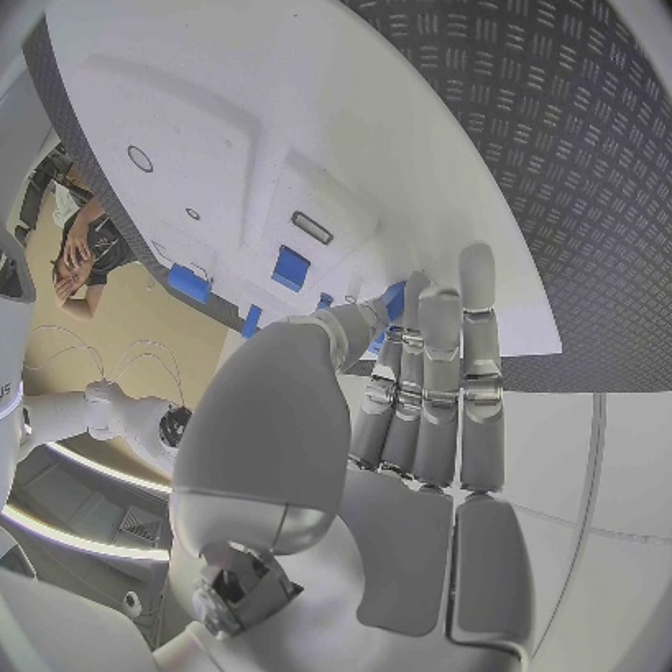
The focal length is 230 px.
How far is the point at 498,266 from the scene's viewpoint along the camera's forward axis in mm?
99

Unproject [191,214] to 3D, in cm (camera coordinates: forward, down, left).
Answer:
(14.0, -7.5, 11.1)

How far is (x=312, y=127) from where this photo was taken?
7.4 centimetres

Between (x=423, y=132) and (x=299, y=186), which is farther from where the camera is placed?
(x=299, y=186)

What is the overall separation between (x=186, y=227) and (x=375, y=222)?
0.165 meters

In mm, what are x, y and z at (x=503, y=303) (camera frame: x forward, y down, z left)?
(118, -17, -107)

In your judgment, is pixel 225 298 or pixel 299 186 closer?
pixel 299 186

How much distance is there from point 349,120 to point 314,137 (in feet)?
0.054

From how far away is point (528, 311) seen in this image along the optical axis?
0.113 meters

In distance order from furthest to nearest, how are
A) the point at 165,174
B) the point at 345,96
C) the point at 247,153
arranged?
the point at 165,174, the point at 247,153, the point at 345,96

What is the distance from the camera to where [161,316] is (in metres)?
1.319

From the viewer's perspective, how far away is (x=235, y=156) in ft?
0.281

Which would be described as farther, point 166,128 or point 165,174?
point 165,174

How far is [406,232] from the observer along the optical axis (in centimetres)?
10.7

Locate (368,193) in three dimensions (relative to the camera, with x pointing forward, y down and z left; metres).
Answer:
(0.095, -0.053, -0.015)

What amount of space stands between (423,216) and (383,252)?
0.112 ft

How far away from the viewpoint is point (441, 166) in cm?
7.2

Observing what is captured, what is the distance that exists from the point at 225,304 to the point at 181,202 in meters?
0.296

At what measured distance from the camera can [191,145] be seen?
8.2 cm

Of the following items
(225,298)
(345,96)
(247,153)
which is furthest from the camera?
(225,298)

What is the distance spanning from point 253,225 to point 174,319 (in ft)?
5.446

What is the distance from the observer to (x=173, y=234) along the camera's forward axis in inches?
6.88

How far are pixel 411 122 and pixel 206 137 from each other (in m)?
0.089
